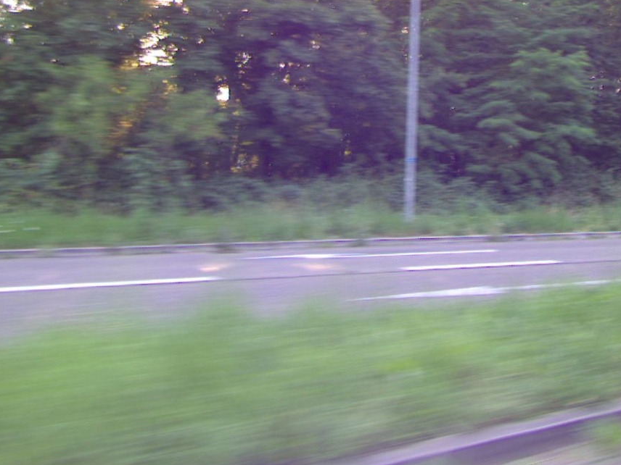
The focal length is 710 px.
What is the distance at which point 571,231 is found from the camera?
1701 centimetres

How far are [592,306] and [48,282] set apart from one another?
6.27 metres

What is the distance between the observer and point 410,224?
51.3 feet

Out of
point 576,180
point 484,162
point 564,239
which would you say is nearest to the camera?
point 564,239

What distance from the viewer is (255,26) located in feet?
61.6

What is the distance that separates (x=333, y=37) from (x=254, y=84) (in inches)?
198

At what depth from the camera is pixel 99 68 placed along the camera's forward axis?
17.3 m

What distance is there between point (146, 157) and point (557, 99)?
532 inches

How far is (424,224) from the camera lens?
1581 centimetres

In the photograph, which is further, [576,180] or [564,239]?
[576,180]

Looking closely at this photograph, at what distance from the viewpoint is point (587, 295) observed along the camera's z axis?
5.96 metres

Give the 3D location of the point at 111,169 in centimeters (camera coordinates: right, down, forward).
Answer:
(-509, -158, 1861)

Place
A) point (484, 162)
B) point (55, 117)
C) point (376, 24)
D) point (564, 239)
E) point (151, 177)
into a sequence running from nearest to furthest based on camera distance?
point (564, 239), point (55, 117), point (151, 177), point (376, 24), point (484, 162)

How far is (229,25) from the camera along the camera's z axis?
20232 millimetres

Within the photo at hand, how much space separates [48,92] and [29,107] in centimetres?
250

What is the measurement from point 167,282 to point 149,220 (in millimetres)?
4743

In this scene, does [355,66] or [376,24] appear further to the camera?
[355,66]

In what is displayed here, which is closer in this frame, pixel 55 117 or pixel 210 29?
pixel 55 117

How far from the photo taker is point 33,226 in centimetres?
1262

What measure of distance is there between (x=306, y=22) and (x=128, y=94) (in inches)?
199

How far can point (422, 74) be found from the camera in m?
24.1

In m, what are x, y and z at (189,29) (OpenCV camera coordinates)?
(-3.23, -5.24, 18.99)

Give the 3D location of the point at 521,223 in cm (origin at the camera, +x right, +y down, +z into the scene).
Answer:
(501, -21, 1678)
